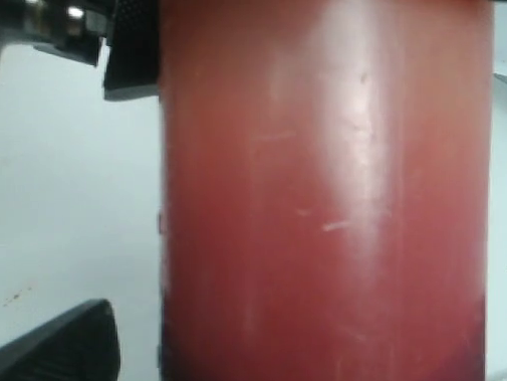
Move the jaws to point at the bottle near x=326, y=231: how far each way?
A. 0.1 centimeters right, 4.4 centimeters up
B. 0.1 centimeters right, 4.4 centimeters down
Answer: A. 0.1 centimeters right, 4.4 centimeters up
